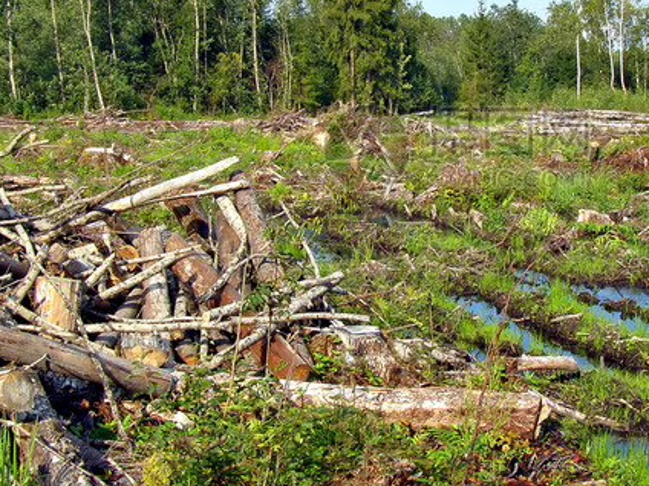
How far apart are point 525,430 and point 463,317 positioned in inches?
158

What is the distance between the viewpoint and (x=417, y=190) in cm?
1822

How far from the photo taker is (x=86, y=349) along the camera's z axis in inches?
255

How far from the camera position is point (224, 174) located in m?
8.94

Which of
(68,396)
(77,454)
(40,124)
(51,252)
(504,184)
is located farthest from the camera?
(40,124)

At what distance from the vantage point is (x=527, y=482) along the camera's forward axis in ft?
18.3

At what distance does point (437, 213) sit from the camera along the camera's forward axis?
16.5 meters

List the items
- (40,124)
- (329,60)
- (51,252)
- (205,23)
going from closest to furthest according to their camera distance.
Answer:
(51,252)
(40,124)
(329,60)
(205,23)

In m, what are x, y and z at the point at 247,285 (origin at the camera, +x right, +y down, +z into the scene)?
(-0.69, 0.37, 8.01)

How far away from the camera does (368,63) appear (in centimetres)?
4041

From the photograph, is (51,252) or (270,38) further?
(270,38)

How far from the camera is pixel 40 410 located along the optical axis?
18.2 feet

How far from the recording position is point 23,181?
9582 mm

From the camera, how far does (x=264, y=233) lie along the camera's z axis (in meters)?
8.62

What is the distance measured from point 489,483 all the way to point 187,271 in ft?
13.1

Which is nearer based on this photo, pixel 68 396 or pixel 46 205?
pixel 68 396

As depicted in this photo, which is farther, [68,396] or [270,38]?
[270,38]

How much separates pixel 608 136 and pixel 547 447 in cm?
1886

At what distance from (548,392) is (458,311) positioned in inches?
103

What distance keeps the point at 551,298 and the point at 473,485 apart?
18.4ft

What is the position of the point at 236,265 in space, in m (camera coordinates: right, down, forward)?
(-0.74, 0.18, 7.52)

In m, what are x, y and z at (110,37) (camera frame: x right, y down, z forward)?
(-11.86, -11.65, 48.13)

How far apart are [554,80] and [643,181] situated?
115 feet
